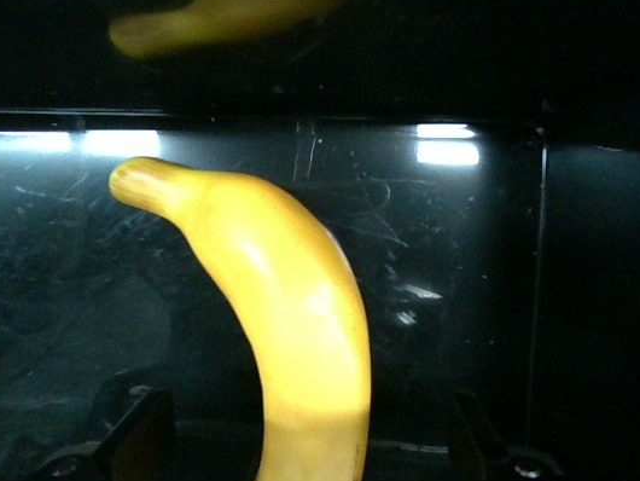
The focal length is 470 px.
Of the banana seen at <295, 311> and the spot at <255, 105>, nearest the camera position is the banana seen at <295, 311>.
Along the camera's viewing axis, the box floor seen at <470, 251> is 169 mm out.
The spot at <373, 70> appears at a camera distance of 123 mm.
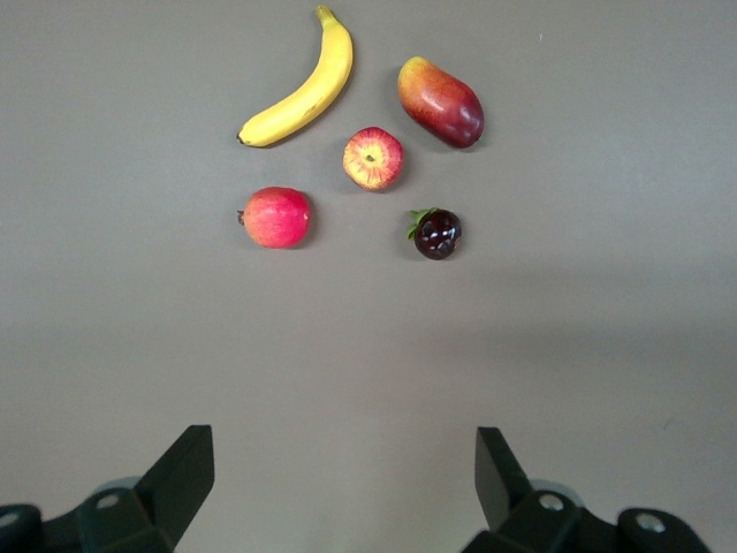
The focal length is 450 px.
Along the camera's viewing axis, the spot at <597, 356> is 585 mm out.
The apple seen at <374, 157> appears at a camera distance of 503 mm.
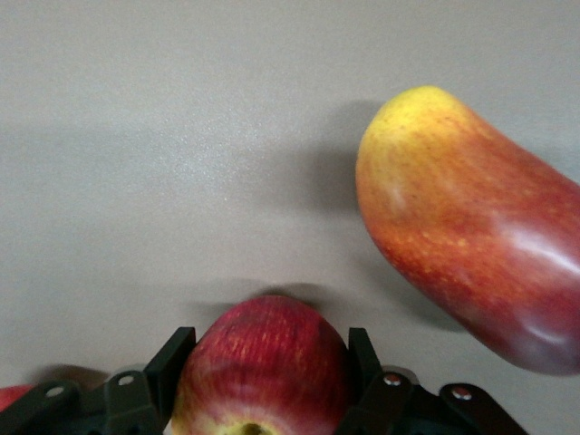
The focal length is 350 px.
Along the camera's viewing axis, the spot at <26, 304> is 186 mm out.
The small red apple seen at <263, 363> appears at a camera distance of 117 mm.
